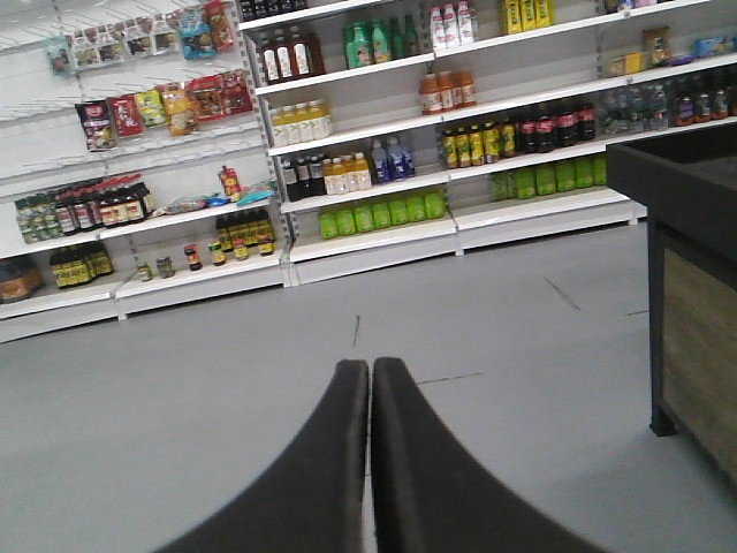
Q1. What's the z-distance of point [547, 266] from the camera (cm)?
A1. Maybe 258 cm.

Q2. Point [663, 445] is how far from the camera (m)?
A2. 1.41 m.

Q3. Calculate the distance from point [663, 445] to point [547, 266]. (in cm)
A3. It's about 126 cm.

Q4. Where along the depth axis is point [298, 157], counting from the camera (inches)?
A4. About 120 in.

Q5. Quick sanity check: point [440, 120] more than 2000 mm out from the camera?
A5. Yes

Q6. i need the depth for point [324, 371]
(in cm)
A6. The depth is 208 cm.

